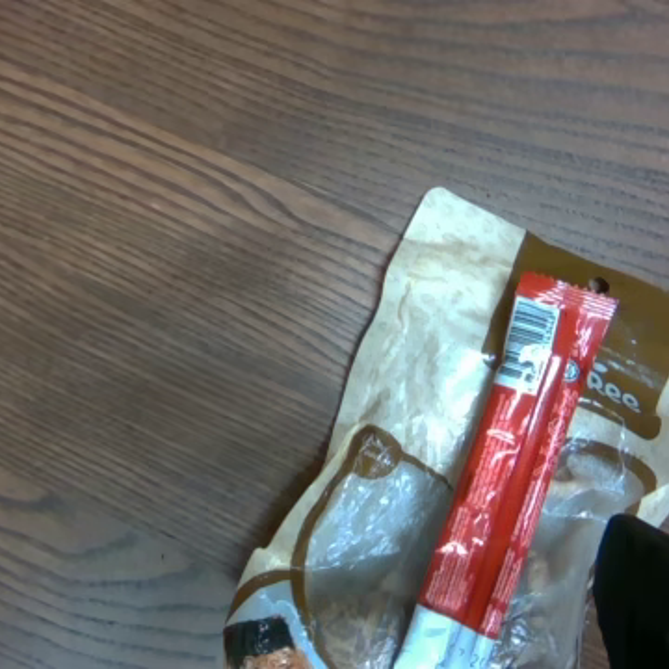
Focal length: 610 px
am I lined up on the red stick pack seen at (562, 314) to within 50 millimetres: no
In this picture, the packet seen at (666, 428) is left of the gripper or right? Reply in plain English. The packet seen at (666, 428) is positioned to the gripper's right.
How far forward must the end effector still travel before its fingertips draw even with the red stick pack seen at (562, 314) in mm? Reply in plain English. In the gripper's forward direction, the gap from the tips to the red stick pack seen at (562, 314) measures 125 millimetres.
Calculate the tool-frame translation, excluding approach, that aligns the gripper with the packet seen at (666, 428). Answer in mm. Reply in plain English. The in-plane displacement from the gripper axis to the packet seen at (666, 428) amounts to 146 millimetres right and 55 millimetres down.
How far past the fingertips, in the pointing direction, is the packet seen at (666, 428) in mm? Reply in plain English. The along-axis distance from the fingertips to the packet seen at (666, 428) works out to 113 millimetres.
